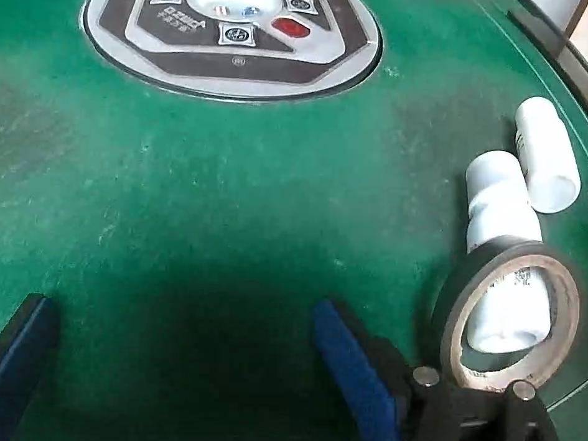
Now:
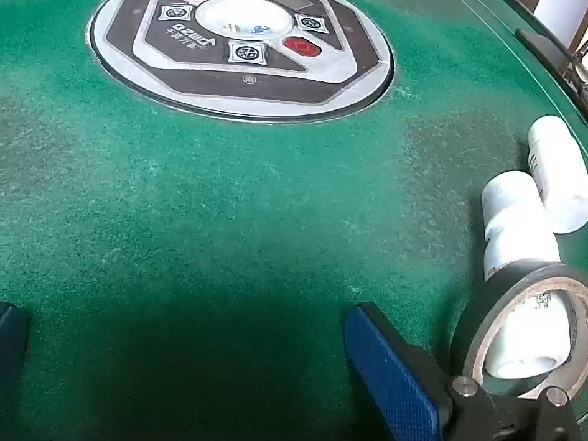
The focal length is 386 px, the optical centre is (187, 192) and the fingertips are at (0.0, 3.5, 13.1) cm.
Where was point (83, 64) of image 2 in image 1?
[78, 48]
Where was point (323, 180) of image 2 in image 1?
[309, 158]
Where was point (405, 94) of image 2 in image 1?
[392, 73]
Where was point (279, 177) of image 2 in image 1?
[267, 156]
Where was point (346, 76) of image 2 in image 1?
[334, 56]
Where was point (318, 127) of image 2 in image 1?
[305, 106]
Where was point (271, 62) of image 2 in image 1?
[260, 44]
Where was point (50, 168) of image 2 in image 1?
[49, 150]
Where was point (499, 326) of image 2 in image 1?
[477, 300]
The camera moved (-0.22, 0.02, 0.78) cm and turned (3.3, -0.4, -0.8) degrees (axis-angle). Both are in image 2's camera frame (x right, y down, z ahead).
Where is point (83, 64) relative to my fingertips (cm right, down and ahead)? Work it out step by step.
Same point in image 1: (78, 48)
Lens distortion: too large to triangulate
Depth: about 19.5 cm
Right of the camera: about -5.6 cm
Down from the camera: about -6.9 cm
Offset = (right, down, depth) - fingertips = (-5.6, -6.9, 19.5) - (0.0, 3.5, 13.1) = (-5.6, -10.4, 6.4) cm
Would the fingertips close on that exact spot? no
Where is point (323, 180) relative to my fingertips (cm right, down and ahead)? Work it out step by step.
Same point in image 1: (309, 158)
Lens distortion: too large to triangulate
Depth: about 14.8 cm
Right of the camera: about 5.5 cm
Down from the camera: about -0.5 cm
Offset = (right, down, depth) - fingertips = (5.5, -0.5, 14.8) - (0.0, 3.5, 13.1) = (5.5, -4.0, 1.7) cm
Would the fingertips close on that exact spot? no
